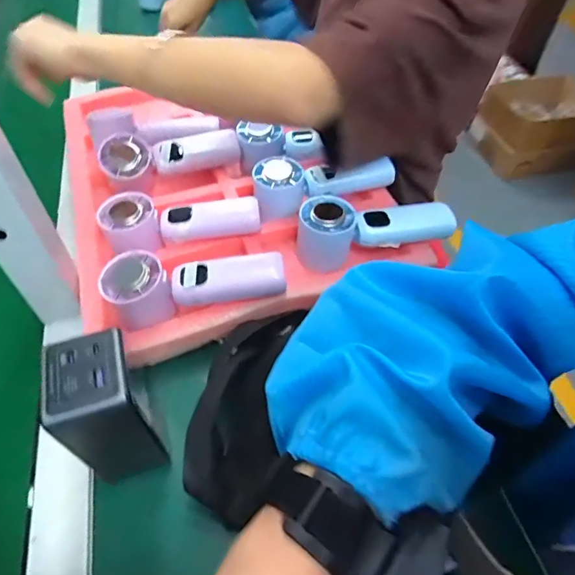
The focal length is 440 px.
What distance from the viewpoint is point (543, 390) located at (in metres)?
0.26

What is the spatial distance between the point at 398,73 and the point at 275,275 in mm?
197

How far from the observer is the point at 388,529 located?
0.766ft

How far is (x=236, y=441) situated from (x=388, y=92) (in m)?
0.30

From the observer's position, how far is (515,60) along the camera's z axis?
2.02 m

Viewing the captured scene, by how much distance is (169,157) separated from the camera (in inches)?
18.78

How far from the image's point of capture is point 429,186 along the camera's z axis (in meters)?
0.63

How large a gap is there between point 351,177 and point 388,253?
9.4cm

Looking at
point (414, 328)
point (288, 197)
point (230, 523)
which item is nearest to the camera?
point (414, 328)

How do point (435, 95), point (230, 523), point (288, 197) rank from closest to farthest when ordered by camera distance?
point (230, 523), point (435, 95), point (288, 197)

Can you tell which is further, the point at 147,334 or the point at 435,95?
the point at 435,95

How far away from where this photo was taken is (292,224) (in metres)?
0.44

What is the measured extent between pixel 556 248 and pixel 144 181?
1.374 feet

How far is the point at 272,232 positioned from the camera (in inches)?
17.55

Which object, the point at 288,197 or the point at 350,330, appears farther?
the point at 288,197

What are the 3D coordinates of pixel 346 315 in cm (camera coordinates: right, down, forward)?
(3.9, 1.8, 29.4)

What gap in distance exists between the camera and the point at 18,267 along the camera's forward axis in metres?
0.34

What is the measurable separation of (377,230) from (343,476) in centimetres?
25.0

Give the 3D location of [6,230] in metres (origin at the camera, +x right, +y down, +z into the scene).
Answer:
(-0.209, -0.044, 0.315)

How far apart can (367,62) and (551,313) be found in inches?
8.69

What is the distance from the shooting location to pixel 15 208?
0.30 metres

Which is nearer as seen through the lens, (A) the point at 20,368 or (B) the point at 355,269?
(B) the point at 355,269

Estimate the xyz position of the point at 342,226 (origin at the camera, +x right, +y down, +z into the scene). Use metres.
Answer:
(0.052, -0.059, 0.412)
